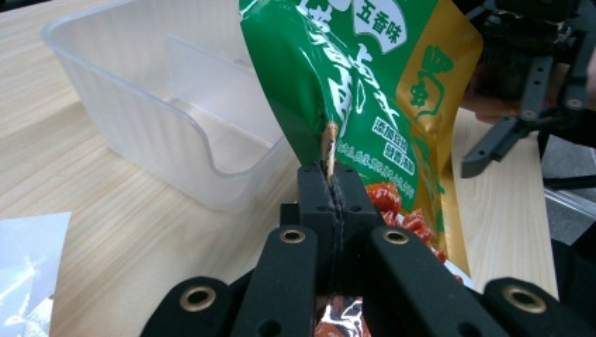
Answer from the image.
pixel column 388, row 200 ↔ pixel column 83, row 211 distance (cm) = 19.5
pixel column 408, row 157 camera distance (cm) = 14.2
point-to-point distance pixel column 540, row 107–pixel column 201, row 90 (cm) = 25.0
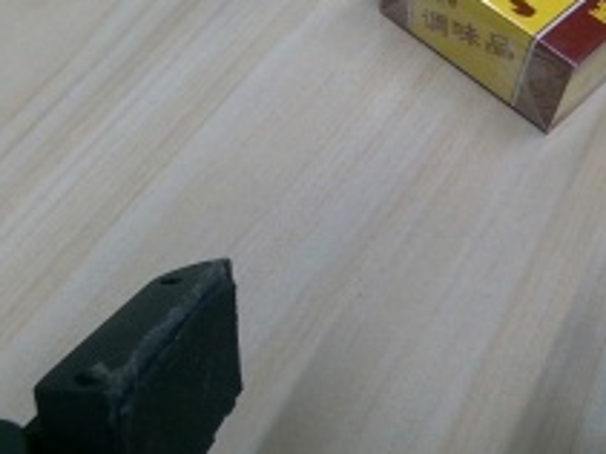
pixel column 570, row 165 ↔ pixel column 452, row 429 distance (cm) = 7.1
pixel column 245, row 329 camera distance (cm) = 13.0
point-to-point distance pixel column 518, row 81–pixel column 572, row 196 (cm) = 3.1
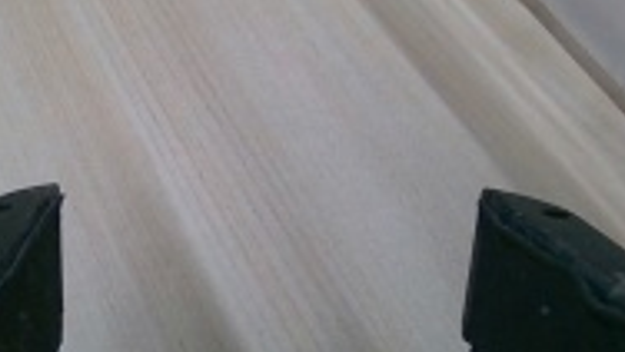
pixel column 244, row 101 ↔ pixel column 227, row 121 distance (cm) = 0.6
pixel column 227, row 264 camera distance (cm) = 13.8
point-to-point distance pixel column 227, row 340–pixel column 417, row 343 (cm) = 3.4
